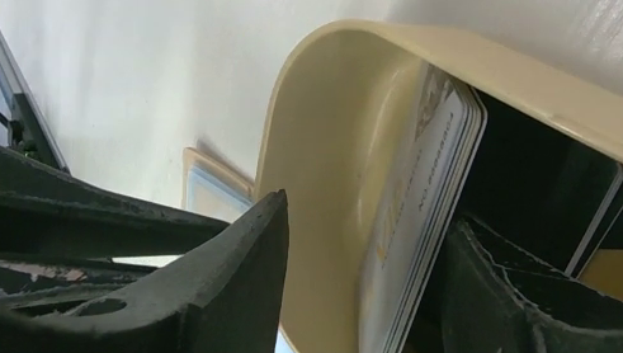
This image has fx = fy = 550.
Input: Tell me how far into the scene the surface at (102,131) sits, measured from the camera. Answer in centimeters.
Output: 41.7 centimeters.
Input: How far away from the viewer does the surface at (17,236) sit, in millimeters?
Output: 163 millimeters.
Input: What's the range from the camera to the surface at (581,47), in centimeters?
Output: 12.5 centimeters.
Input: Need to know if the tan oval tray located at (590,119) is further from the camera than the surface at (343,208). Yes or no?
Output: No.
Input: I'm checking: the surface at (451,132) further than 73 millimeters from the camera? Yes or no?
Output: Yes.
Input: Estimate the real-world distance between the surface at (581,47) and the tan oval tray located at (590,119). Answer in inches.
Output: 2.0 inches.
